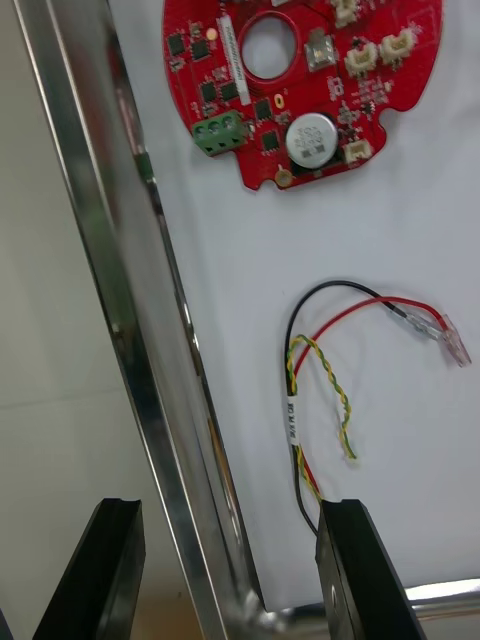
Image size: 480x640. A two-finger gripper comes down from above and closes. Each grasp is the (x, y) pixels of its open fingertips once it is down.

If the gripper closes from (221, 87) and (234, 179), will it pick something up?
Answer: Yes

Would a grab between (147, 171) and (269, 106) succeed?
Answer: No

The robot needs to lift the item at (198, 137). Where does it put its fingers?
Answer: [[210, 88], [236, 180]]

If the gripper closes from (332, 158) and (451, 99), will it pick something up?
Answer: No

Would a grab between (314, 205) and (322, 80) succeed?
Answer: Yes

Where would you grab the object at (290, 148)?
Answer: [[263, 173], [369, 116]]

